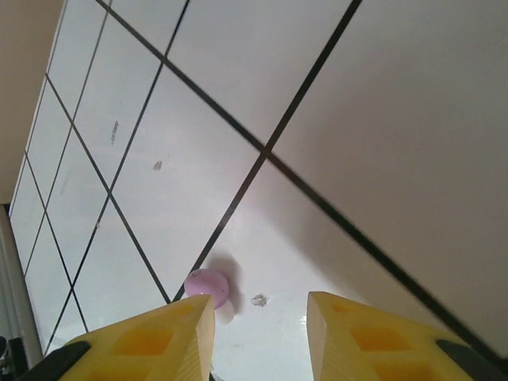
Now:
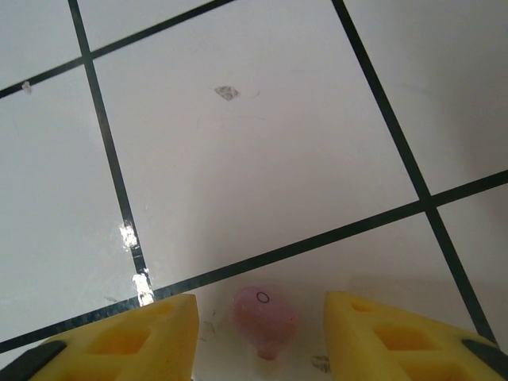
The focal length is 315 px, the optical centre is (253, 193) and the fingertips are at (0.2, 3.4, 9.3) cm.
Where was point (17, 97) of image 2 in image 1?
[97, 233]
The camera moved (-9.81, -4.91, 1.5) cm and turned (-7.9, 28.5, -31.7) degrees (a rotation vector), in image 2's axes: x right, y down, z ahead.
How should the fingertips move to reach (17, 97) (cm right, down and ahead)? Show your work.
Match in image 1: (97, 233)
Lens distortion: small
Without the rotation = (97, 233) rotated by (7.9, -28.5, 31.7) degrees = (-170, 3)
Shift in x = -170 - 17 = -187 px
Pixels from centre = -170 - 253 = -423 px
Depth = (focal length × move right - pixels from centre × move ahead) / shift = (315 × (-9.81) - (-423) × 1.5) / (-187) = (-3090.15 - (-634.5)) / (-187) = -2455.65 / (-187) = 13.1 cm
Right of the camera ≈ -10.0 cm
Down from the camera ≈ -4.1 cm
From the fingertips = (right, down, depth) - fingertips = (-10.0, -4.1, 13.1) - (0.2, 3.4, 9.3) = (-10.2, -7.5, 3.8) cm
Would closing now pinch that exact spot? no
